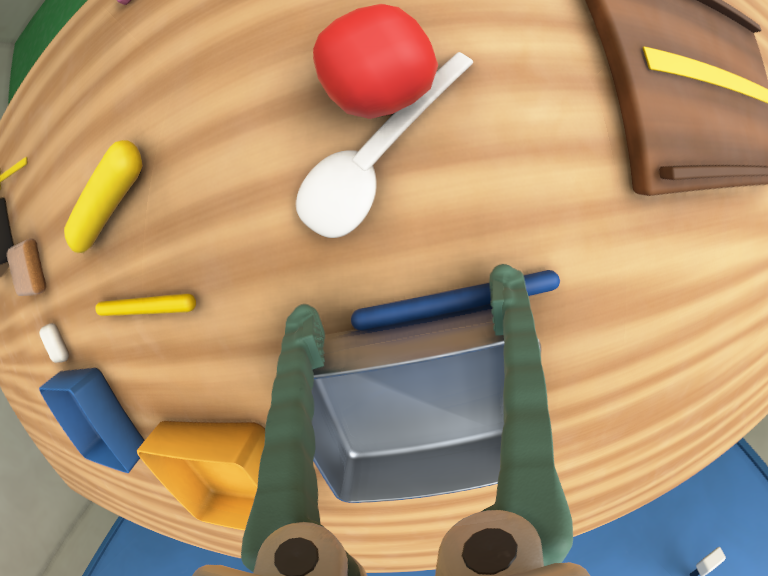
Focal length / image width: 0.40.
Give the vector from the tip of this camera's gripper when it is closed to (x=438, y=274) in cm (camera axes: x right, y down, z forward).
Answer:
(2.1, -1.7, 0.5)

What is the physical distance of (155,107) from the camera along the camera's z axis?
0.146 m

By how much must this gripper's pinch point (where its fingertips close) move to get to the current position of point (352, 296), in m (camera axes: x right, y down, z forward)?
(-0.030, -0.004, 0.012)

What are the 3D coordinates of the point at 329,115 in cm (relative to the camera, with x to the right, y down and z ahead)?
(-3.0, -9.5, 15.0)

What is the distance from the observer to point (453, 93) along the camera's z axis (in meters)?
0.143

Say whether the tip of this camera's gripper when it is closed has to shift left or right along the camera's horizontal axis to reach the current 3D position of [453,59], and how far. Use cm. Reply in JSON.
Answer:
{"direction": "right", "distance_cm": 2.6}

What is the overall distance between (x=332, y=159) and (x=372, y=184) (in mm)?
26

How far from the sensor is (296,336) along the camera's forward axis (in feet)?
0.466

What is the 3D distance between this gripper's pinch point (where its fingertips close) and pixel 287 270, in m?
0.074

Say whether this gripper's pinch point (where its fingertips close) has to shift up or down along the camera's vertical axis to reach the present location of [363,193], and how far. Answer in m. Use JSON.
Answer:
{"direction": "up", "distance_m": 0.057}

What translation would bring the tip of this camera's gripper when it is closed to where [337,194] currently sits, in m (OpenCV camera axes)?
(-0.035, -0.057, -0.021)

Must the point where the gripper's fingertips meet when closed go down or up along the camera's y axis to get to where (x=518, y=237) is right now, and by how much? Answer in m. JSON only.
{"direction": "up", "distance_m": 0.039}

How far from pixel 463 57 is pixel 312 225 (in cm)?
12.6

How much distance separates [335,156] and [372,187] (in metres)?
0.027

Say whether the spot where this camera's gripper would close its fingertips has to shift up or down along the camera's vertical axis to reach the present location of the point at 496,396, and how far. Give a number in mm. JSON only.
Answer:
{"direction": "down", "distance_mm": 69}

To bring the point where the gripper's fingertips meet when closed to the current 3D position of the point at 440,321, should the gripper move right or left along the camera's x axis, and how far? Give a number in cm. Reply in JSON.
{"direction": "right", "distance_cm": 2.0}

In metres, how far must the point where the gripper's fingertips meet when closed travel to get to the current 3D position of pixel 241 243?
0.107

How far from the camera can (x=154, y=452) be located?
0.631ft

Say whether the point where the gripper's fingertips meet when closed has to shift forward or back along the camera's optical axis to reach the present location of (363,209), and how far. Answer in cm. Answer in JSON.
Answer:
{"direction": "back", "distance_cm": 2.0}

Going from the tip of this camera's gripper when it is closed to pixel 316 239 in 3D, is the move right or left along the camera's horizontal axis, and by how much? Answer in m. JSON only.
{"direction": "left", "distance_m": 0.051}
